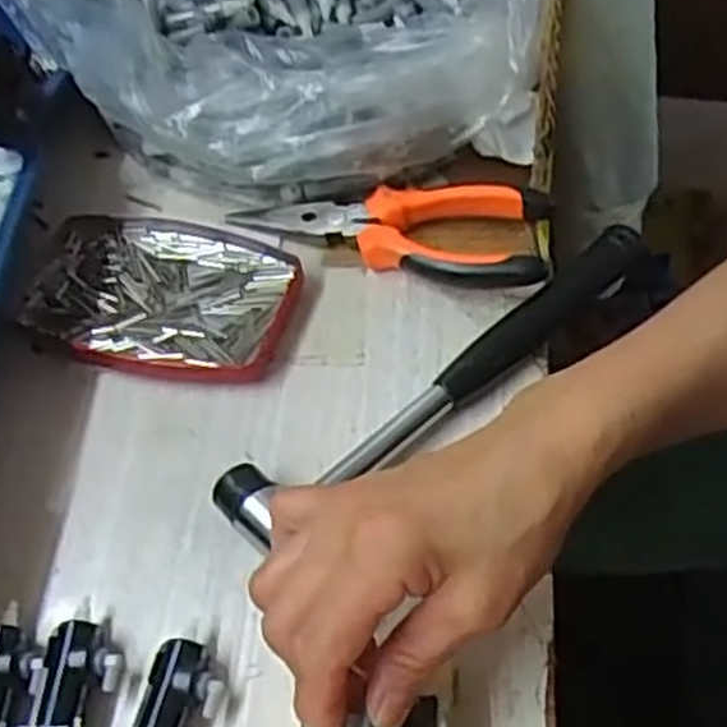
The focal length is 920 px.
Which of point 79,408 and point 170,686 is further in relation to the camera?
point 79,408

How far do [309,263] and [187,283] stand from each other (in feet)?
0.193

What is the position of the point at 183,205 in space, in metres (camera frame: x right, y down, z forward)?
(-0.089, -0.079, 0.494)

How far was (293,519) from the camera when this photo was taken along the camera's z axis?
0.320 meters

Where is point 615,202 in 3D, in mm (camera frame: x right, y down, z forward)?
(162, -102, 584)

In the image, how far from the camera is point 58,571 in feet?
1.246

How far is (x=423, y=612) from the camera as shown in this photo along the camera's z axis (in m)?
0.274

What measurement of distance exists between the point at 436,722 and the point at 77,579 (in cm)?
16.0

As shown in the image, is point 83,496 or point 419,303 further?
point 419,303

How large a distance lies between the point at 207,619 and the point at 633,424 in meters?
0.181

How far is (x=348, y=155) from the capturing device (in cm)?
45.0

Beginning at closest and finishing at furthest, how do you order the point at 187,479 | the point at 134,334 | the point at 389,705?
the point at 389,705 → the point at 187,479 → the point at 134,334

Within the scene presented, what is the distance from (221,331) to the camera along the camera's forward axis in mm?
444

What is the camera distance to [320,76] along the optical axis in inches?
17.25

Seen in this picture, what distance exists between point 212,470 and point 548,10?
0.874 ft

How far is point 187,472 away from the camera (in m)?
0.404

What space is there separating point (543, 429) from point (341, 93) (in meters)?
0.217

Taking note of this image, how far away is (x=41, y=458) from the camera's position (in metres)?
0.416

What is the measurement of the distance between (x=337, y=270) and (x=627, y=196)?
22.4 cm

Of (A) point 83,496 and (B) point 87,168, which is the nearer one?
(A) point 83,496

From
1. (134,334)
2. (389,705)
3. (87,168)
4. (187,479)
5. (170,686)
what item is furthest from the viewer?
(87,168)

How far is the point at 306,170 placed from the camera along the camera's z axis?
0.456 meters

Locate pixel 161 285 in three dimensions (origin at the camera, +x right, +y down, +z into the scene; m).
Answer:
(-0.094, -0.036, 0.463)
